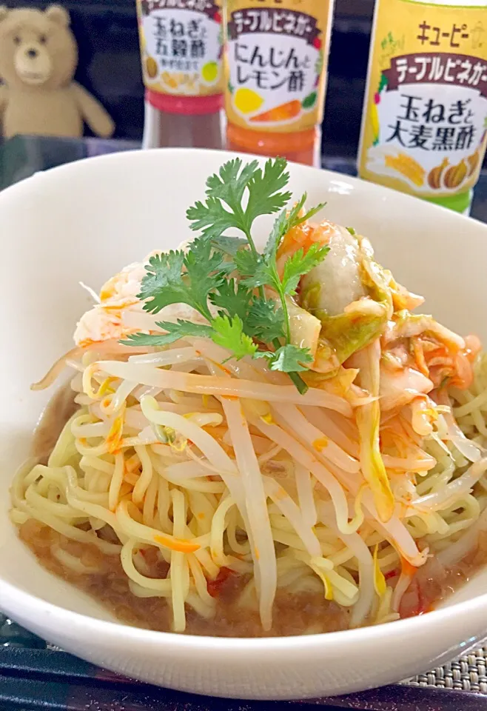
distance camera to the cilantro sprig at 235,269 = 352mm
depth gap the spot at pixel 30,193 vs the spot at pixel 52,515 = 70mm
camera-nearest of the coriander leaf at 233,197 and the spot at pixel 181,7 = The coriander leaf at 233,197
real distance the spot at pixel 296,603 to the coriander leaf at 233,197 = 153mm
camera-to-spot at pixel 296,603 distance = 352mm
